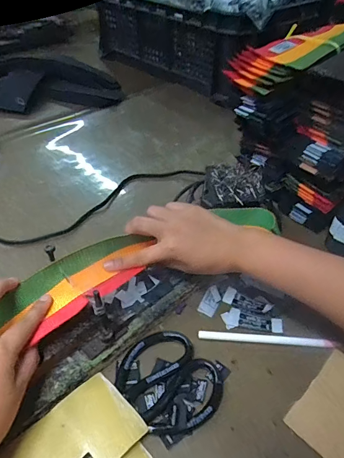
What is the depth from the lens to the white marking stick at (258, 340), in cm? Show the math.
Edges: (197, 334), (333, 343)
True size parallel to the image plane ≈ 15.8 cm
Apparent size = √((333 - 197)² + (343 - 334)²) = 136 px
Focal length ≈ 360 px
Distance = focal length · true size / apparent size = 360 · 15.8 / 136 = 41.8 cm
